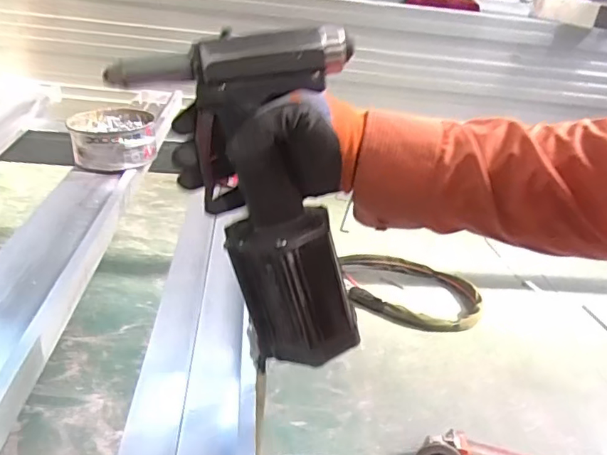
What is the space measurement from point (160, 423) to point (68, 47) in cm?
254.7

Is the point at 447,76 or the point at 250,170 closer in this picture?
the point at 250,170

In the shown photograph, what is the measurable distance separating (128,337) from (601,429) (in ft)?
4.357

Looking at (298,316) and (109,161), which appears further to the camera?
(109,161)

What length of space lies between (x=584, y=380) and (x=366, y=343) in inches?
28.74

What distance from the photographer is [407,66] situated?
8.037ft

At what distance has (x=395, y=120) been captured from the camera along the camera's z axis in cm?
40.9

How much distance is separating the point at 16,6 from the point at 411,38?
1855 mm

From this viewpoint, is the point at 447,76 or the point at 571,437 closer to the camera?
the point at 571,437

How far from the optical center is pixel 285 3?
242.2 centimetres

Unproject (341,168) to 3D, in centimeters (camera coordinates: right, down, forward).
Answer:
(3.0, -4.8, 42.5)

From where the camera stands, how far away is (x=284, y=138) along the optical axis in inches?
15.33

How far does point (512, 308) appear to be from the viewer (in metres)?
1.952

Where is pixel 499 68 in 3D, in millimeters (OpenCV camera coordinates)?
(976, -795, 2684)

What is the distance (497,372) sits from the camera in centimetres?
159.4

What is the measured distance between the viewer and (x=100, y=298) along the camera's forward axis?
1.613m

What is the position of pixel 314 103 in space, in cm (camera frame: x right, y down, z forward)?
(0.8, -9.2, 39.0)

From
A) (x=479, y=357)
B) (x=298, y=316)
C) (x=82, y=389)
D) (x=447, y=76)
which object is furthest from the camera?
(x=447, y=76)

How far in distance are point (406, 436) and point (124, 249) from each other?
118.7 cm

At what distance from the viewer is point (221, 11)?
2.491 metres

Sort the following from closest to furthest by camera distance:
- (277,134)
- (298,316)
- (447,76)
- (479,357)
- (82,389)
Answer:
1. (277,134)
2. (298,316)
3. (82,389)
4. (479,357)
5. (447,76)

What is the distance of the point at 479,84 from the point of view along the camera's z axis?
2633mm

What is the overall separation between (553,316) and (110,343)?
1528 mm
